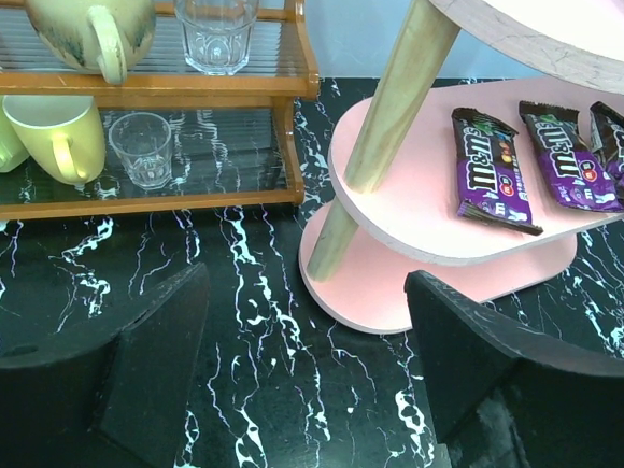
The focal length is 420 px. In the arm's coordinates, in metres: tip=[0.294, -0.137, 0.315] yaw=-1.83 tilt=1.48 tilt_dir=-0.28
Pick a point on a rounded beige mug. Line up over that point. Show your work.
Rounded beige mug: at (90, 10)
Where the gripper would land: (251, 426)
Gap right in the image ≈ -0.164 m
Gap up in the image ≈ 0.250 m
Image right, in the arm's axes = (cos(yaw), sin(yaw)) = (cos(-1.83), sin(-1.83)) = (-0.256, -0.967)
Image up, in the arm's axes = (-sin(yaw), cos(yaw)) = (0.967, -0.256)
Move = gap right · image right + gap up · image up = -0.164 · (-0.256, -0.967) + 0.250 · (0.967, -0.256) = (0.284, 0.095) m
Target = tip + move = (0.294, -0.137) + (0.284, 0.095) = (0.578, -0.042) m
Distance to move = √(0.284² + 0.095²) = 0.299 m
Lined up before the move (within 0.02 m)? 0.299 ≥ 0.02, so no
